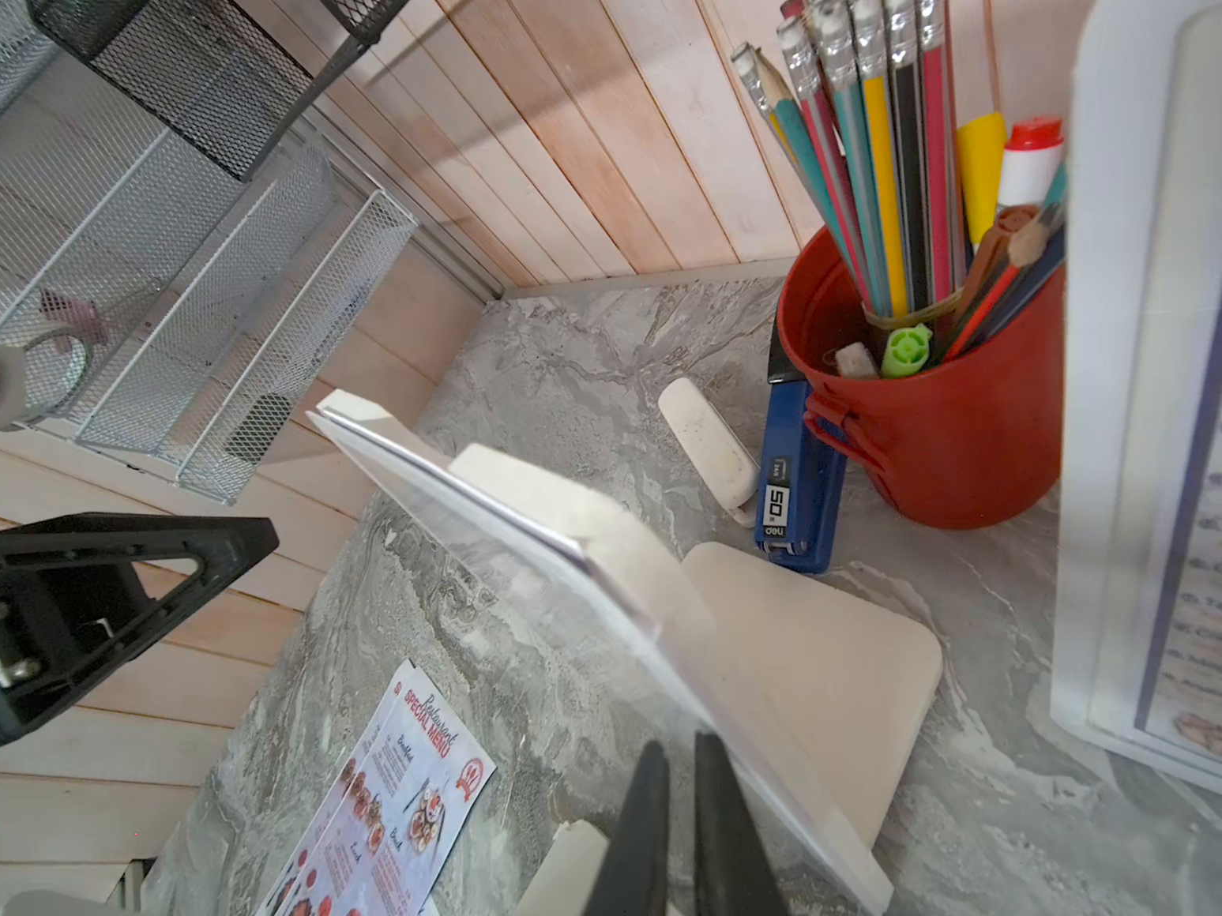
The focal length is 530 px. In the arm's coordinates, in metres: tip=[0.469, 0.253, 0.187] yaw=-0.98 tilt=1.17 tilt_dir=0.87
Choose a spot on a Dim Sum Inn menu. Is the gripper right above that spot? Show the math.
Dim Sum Inn menu: at (350, 890)
Going straight down, the gripper lands at: (924, 830)
Error right in the picture ≈ -0.397 m
Error up in the picture ≈ -0.023 m
Picture right, in the arm's axes = (cos(yaw), sin(yaw)) = (cos(-0.98), sin(-0.98)) = (0.557, -0.830)
Picture up, in the arm's axes = (-sin(yaw), cos(yaw)) = (0.830, 0.557)
Move = error right · picture right + error up · picture up = -0.397 · (0.557, -0.830) + (-0.023) · (0.830, 0.557) = (-0.240, 0.317) m
New position = tip + move = (0.469, 0.253) + (-0.240, 0.317) = (0.229, 0.570) m
Length of the move = √((-0.240)² + 0.317²) = 0.398 m
Lined up (within 0.02 m)? 0.398 ≥ 0.02, so no
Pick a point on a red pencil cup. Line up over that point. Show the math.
Red pencil cup: at (950, 432)
Going straight down, the gripper lands at: (924, 830)
Error right in the picture ≈ 0.056 m
Error up in the picture ≈ 0.108 m
Picture right, in the arm's axes = (cos(yaw), sin(yaw)) = (cos(-0.98), sin(-0.98)) = (0.557, -0.830)
Picture up, in the arm's axes = (-sin(yaw), cos(yaw)) = (0.830, 0.557)
Move = error right · picture right + error up · picture up = 0.056 · (0.557, -0.830) + 0.108 · (0.830, 0.557) = (0.121, 0.014) m
New position = tip + move = (0.469, 0.253) + (0.121, 0.014) = (0.590, 0.267) m
Length of the move = √(0.121² + 0.014²) = 0.122 m
Already lined up (within 0.02 m)? 0.122 ≥ 0.02, so no
